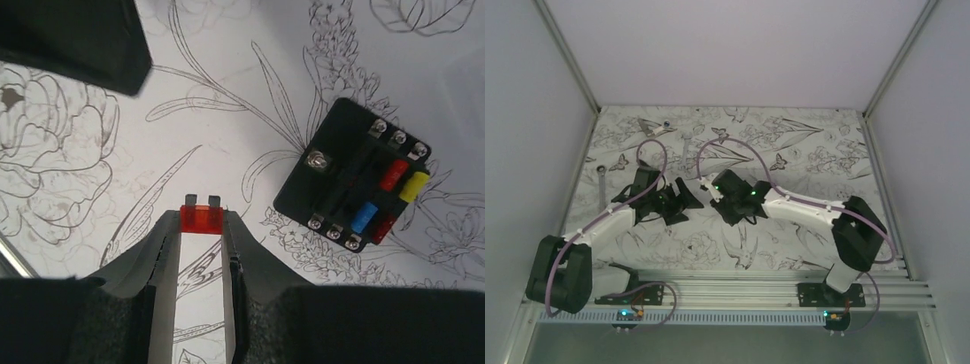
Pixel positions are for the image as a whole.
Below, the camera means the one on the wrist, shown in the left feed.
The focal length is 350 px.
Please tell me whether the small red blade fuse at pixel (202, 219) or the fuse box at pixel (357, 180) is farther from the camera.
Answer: fuse box
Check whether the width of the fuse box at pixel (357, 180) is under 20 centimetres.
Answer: Yes.
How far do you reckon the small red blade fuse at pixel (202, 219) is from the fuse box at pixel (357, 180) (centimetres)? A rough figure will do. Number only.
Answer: 12
